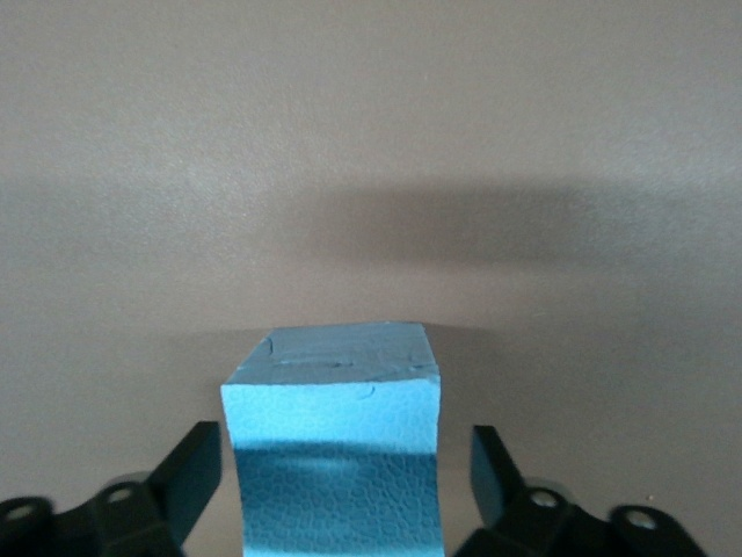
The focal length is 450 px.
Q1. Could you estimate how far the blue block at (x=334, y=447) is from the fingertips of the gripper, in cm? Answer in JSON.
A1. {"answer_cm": 5.1}

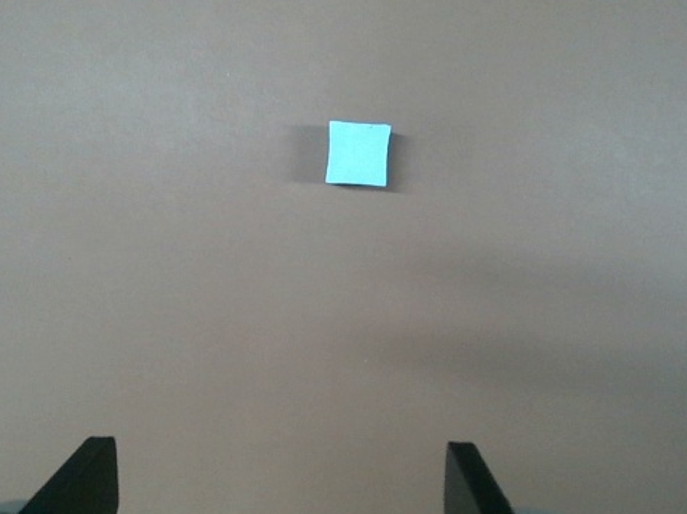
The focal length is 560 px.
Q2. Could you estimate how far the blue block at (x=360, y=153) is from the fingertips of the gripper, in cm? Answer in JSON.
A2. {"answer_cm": 41.3}

